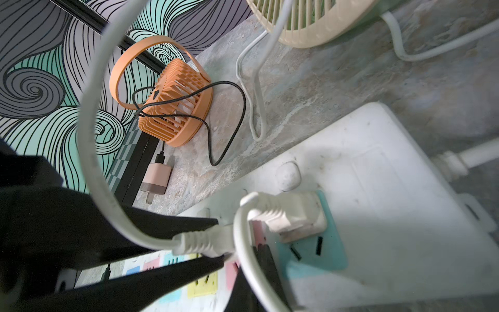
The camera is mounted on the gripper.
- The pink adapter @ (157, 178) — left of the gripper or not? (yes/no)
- yes
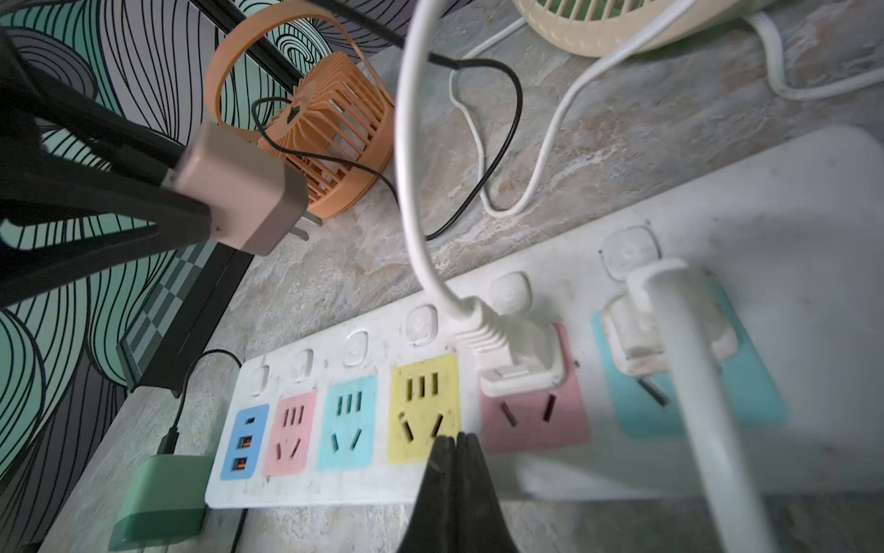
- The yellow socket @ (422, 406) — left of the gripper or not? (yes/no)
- yes
